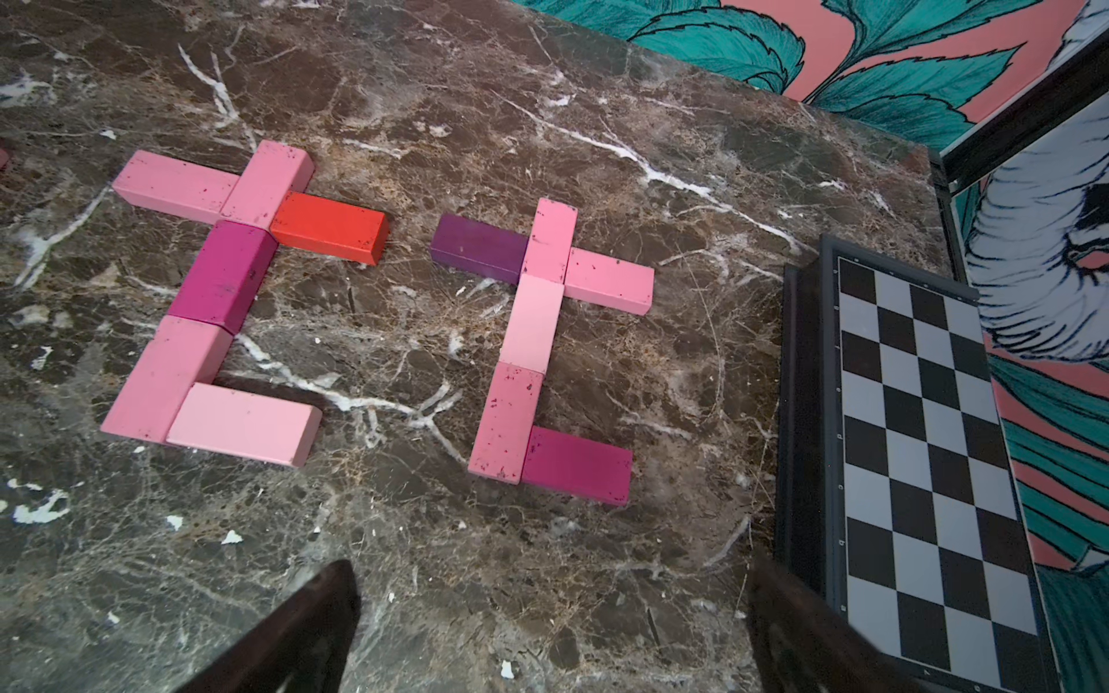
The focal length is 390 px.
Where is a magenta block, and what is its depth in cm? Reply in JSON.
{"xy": [217, 292], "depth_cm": 21.6}
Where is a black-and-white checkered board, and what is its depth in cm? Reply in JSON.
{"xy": [941, 583], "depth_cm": 20.7}
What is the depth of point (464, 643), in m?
0.194
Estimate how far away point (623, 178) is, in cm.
31.4
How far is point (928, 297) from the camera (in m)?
0.275
